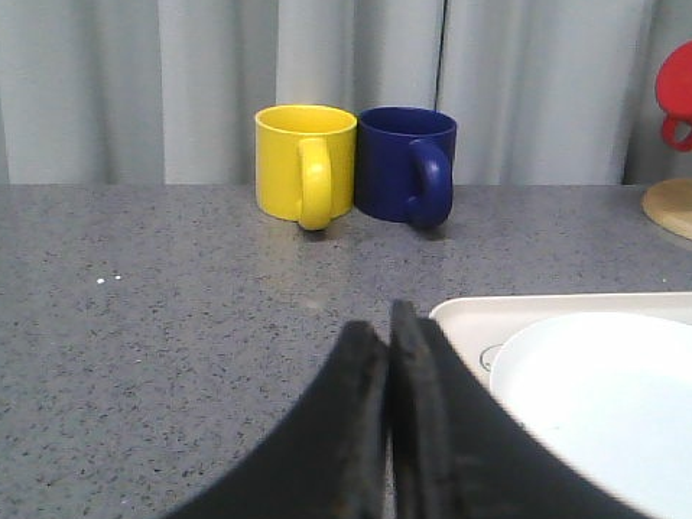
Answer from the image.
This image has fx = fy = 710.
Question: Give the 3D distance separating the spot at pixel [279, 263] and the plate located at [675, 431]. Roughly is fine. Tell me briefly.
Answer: Approximately 12 inches.

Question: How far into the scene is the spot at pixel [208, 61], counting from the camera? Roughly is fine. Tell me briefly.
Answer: About 25 inches from the camera.

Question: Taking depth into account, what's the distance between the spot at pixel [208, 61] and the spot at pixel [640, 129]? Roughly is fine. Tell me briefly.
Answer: About 17 inches apart.

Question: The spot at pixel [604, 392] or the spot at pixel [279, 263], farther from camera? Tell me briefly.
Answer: The spot at pixel [279, 263] is further away.

